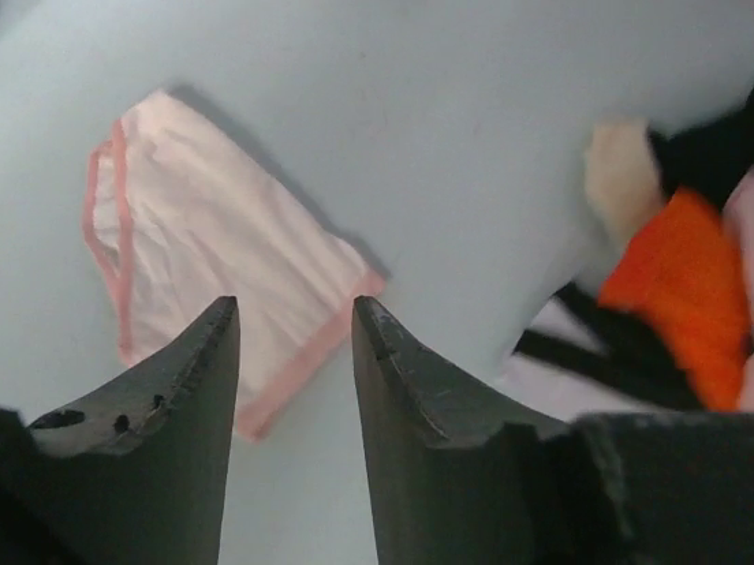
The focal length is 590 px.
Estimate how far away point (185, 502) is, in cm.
7.9
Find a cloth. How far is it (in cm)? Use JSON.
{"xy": [201, 234], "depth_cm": 40.0}
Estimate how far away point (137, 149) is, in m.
0.423
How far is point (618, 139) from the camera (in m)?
0.386
